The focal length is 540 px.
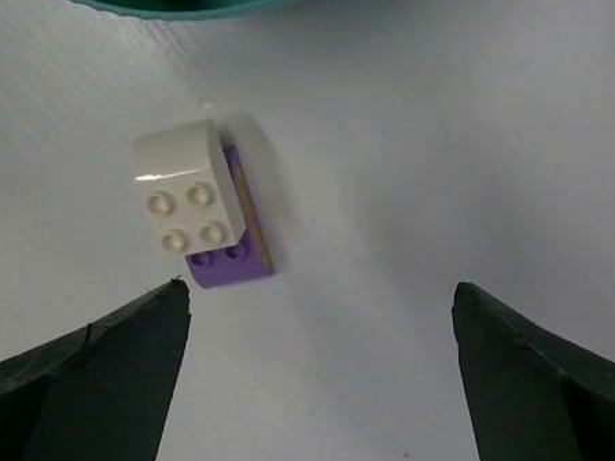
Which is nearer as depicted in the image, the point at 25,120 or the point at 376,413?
the point at 25,120

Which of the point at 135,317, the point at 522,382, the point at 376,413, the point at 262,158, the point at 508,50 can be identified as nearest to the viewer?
the point at 522,382

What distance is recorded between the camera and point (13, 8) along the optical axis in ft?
0.735

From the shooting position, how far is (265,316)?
10.59 inches

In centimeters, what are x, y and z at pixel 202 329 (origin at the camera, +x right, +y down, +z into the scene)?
(-5.3, 5.0, 27.6)

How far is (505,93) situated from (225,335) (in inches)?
6.85

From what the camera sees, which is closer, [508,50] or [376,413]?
[508,50]

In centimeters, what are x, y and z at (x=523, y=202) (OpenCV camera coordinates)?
(9.5, -1.2, 23.4)

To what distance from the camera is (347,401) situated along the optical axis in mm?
284

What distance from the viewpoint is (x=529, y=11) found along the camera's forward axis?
0.204 metres

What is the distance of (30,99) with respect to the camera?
0.238 metres

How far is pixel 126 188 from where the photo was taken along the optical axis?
0.250 meters

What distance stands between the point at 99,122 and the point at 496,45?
17.0 cm

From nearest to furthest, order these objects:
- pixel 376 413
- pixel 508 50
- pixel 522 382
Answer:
pixel 522 382 → pixel 508 50 → pixel 376 413

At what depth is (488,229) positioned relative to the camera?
0.240 m

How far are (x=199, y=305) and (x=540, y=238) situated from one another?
165 millimetres

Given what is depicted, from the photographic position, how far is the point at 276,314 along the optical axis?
26.8cm

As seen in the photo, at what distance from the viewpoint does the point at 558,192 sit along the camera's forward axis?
230mm

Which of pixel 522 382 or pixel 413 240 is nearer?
pixel 522 382

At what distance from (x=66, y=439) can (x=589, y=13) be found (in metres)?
0.221

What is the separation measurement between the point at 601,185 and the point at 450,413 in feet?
0.453

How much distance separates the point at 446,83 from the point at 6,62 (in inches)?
7.29

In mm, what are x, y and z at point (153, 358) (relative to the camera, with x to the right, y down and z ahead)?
(-35, 29, 124)
